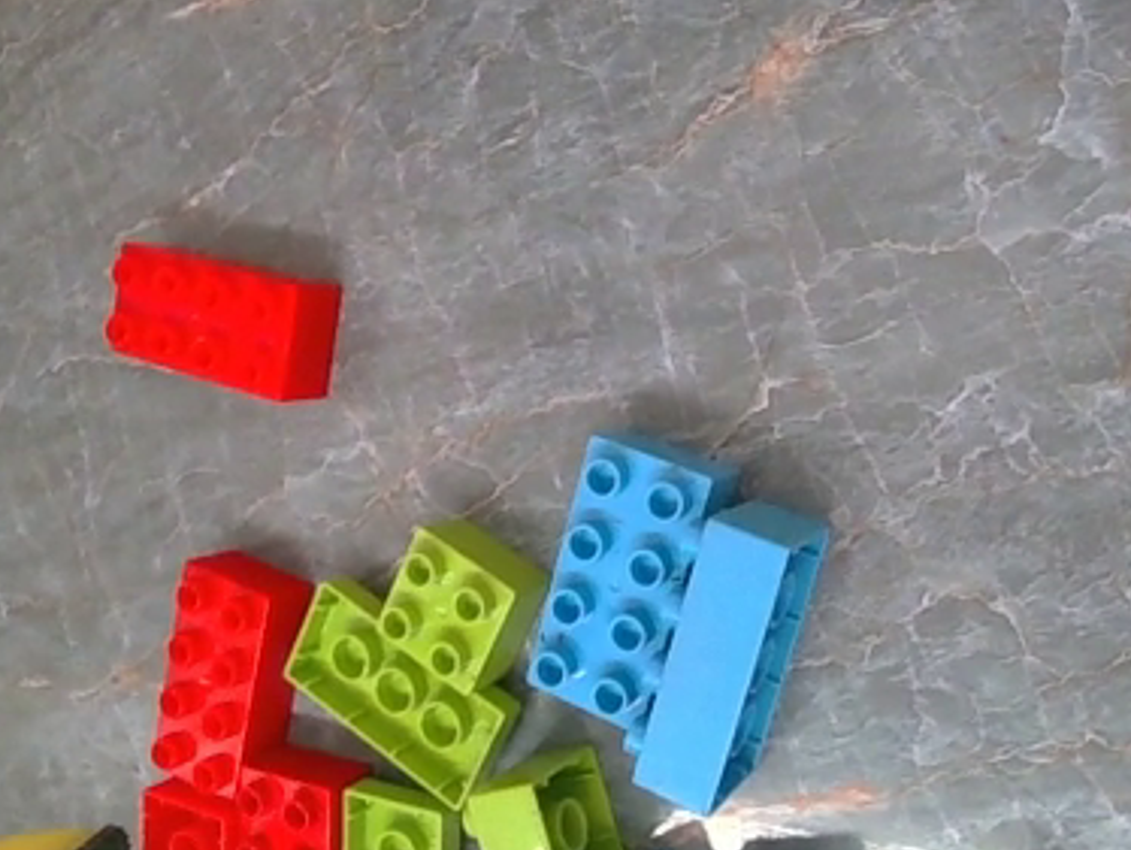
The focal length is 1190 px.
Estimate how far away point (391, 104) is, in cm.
31.1
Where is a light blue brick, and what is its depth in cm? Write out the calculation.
Location: (645, 494)
Opposite edges: (575, 705), (670, 446)
Apparent size = √((670 - 575)² + (705 - 446)²) = 276 px
True size ≈ 6.6 cm
Depth = focal length · true size / apparent size = 1190 · 6.6 / 276 = 28.5 cm
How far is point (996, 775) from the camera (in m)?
0.260
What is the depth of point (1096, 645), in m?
0.249
